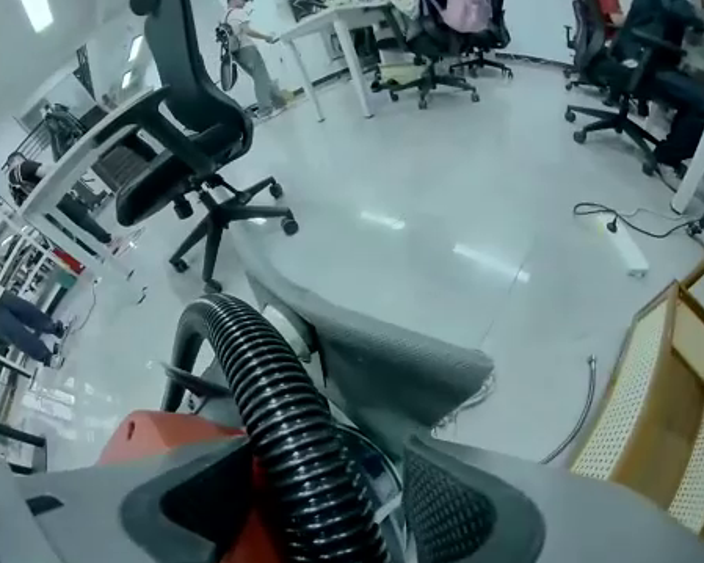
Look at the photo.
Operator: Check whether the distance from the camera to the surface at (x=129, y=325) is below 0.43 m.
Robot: No
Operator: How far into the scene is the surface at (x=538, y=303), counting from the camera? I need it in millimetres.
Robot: About 520 mm
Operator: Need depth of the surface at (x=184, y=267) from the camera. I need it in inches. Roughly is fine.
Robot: About 41 in
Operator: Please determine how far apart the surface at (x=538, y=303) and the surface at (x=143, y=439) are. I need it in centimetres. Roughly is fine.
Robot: About 72 cm
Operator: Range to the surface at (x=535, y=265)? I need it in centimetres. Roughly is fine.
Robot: About 58 cm
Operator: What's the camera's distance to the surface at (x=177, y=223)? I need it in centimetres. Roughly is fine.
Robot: About 148 cm
